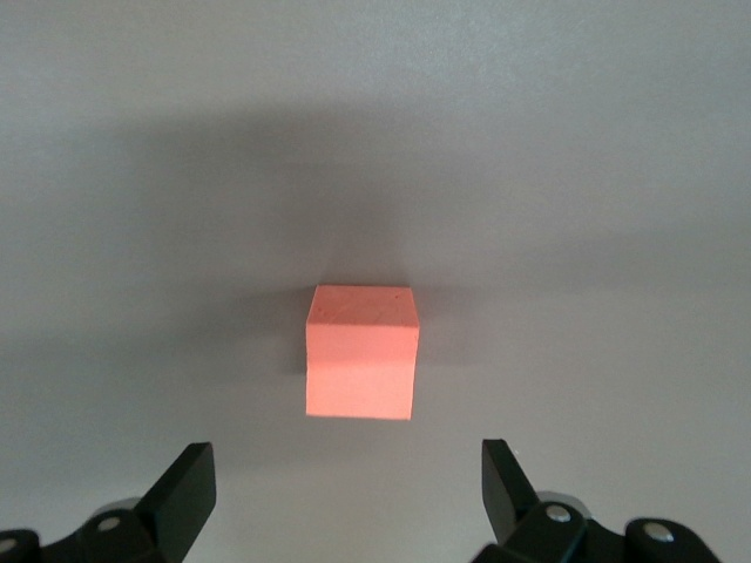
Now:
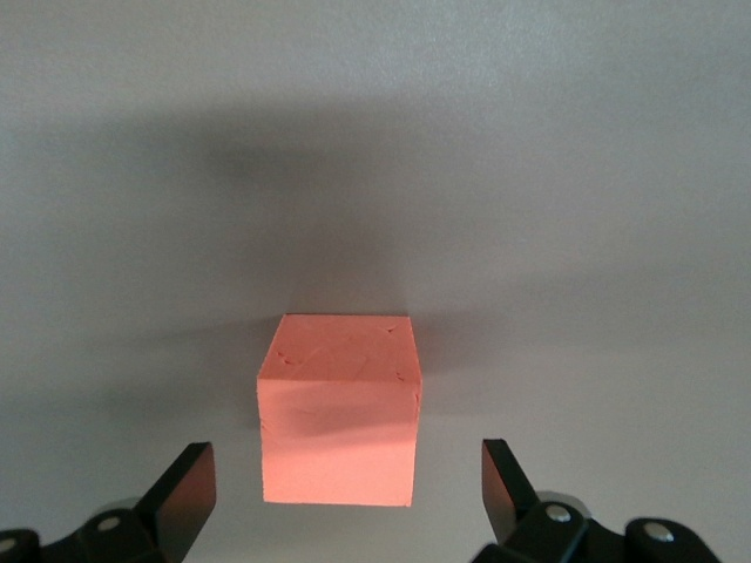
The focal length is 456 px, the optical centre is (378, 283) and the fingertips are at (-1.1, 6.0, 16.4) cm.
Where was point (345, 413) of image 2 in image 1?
[365, 347]
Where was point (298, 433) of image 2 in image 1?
[332, 361]
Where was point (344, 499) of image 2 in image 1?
[363, 412]
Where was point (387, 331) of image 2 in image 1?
[394, 296]
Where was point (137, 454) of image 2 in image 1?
[200, 392]
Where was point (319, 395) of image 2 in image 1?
[348, 335]
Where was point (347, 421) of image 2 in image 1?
[367, 353]
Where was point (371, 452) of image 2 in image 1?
[383, 376]
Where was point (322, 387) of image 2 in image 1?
[350, 329]
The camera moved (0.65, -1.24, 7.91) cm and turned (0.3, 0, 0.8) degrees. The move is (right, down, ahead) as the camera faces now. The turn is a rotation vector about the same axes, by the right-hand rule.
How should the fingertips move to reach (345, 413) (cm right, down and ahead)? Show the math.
Same point in image 1: (365, 347)
Lens distortion: small
With the camera's turn undone = (365, 347) rotated by (-0.3, 0, -0.8) degrees = (366, 350)
Parallax in y = 350 - 413 = -63 px
Pixels from centre = 350 - 283 = 67 px
Depth = (focal length × move down - pixels from centre × move ahead) / parallax = (456 × (-1.24) - 67 × 7.91) / (-63) = (-565.44 - 529.97) / (-63) = -1095.41 / (-63) = 17.4 cm
Right of the camera = (x - centre x) × depth / focal length = (345 - 378) × 17.4 / 456 = -1.3 cm
Down from the camera = (y - centre y) × depth / focal length = (413 - 283) × 17.4 / 456 = 5.0 cm
From the fingertips = (right, down, depth) - fingertips = (-1.3, 5.0, 17.4) - (-1.1, 6.0, 16.4) = (-0.2, -1.0, 1.0) cm
Would the fingertips close on that exact spot? maybe
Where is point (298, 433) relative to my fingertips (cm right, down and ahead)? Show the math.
Same point in image 1: (332, 361)
Lens distortion: small
With the camera's turn undone = (332, 361) rotated by (-0.3, 0, -0.8) degrees = (333, 364)
Parallax in y = 364 - 433 = -69 px
Pixels from centre = 364 - 283 = 81 px
Depth = (focal length × move down - pixels from centre × move ahead) / parallax = (456 × (-1.24) - 81 × 7.91) / (-69) = (-565.44 - 640.71) / (-69) = -1206.15 / (-69) = 17.5 cm
Right of the camera = (x - centre x) × depth / focal length = (298 - 378) × 17.5 / 456 = -3.1 cm
Down from the camera = (y - centre y) × depth / focal length = (433 - 283) × 17.5 / 456 = 5.8 cm
From the fingertips = (right, down, depth) - fingertips = (-3.1, 5.8, 17.5) - (-1.1, 6.0, 16.4) = (-2.0, -0.2, 1.1) cm
Would the fingertips close on that exact spot? maybe
